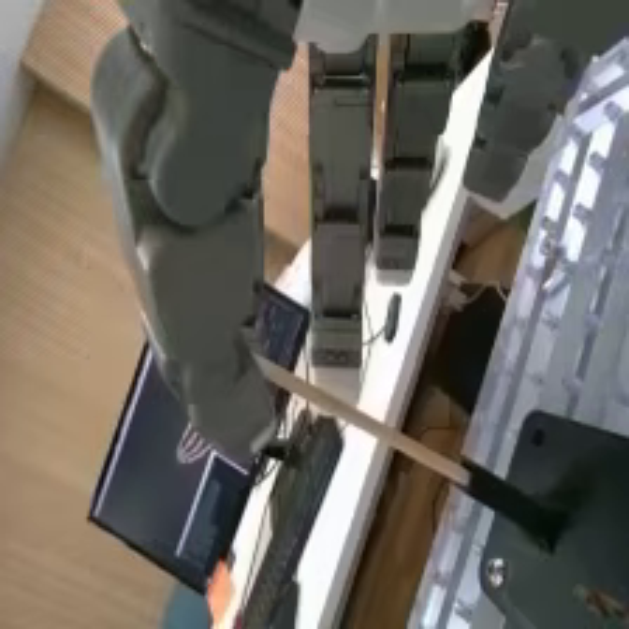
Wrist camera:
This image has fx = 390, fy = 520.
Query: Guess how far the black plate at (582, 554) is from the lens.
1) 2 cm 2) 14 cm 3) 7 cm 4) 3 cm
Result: 2) 14 cm
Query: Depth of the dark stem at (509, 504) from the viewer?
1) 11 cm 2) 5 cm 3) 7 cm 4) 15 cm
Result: 4) 15 cm
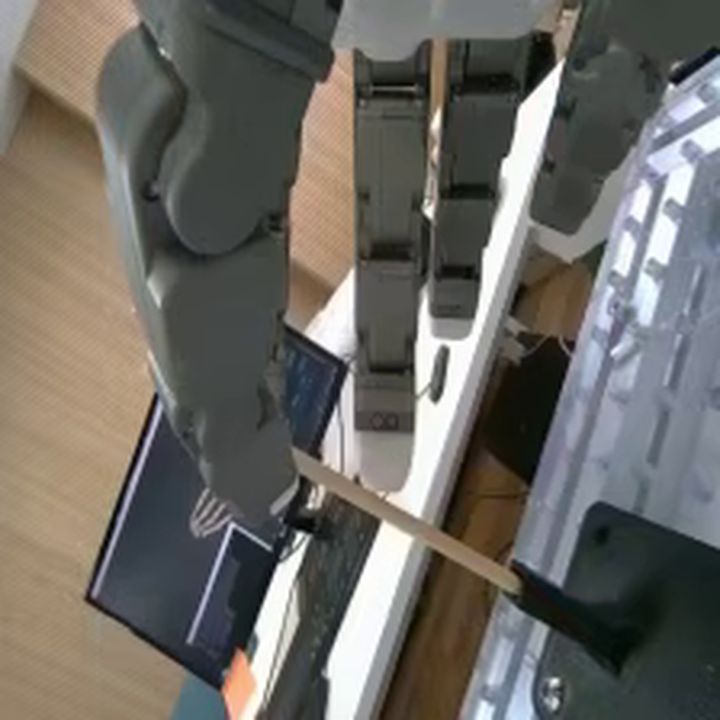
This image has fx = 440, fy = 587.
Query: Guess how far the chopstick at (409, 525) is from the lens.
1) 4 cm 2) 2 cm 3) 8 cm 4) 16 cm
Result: 4) 16 cm
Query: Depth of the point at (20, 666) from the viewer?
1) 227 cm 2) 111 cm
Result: 1) 227 cm
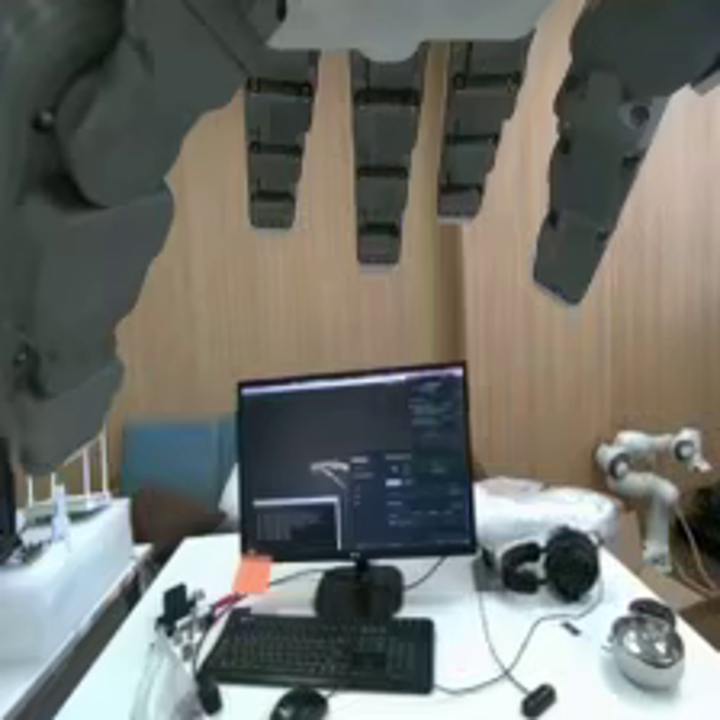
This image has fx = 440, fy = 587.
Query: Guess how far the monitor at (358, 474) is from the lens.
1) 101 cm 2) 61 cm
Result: 1) 101 cm
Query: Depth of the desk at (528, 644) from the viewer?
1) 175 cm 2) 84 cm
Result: 2) 84 cm
